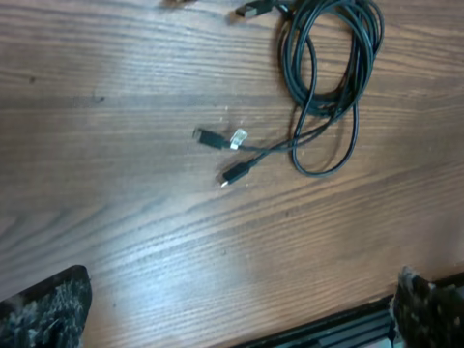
depth from camera for the small plug @ (208, 136)
a) 28.1 centimeters
b) 6.5 centimeters
c) 13.5 centimeters
a) 28.1 centimeters
L/R offset to the small plug @ (208, 136) from the tips?
a) right: 3.4 centimeters
b) left: 3.4 centimeters
b) left: 3.4 centimeters
